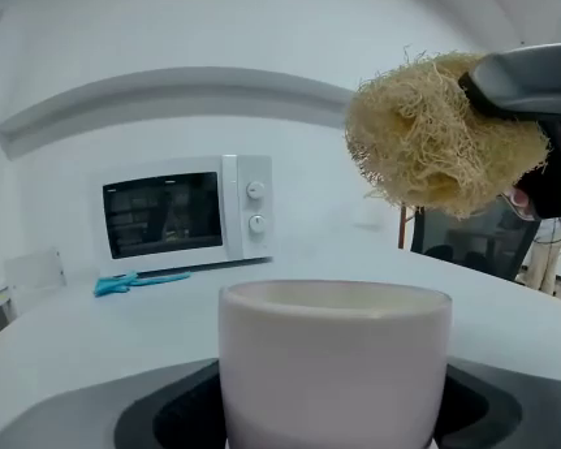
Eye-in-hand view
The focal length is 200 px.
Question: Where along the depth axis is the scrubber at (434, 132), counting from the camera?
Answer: 5.1 centimeters from the camera.

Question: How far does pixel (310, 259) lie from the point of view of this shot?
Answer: Pixel (310, 259) sits about 49.5 centimeters away.

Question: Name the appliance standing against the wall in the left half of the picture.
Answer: A white microwave oven

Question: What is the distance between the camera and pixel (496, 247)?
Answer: Roughly 38.5 centimeters from the viewpoint.

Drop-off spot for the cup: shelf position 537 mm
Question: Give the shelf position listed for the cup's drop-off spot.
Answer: 537 mm

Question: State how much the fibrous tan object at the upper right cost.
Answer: I can't tell its price from the photo.

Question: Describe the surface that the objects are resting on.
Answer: They are resting on a smooth white tabletop.

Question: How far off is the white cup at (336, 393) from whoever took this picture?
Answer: Roughly 4.3 centimeters from the viewpoint.

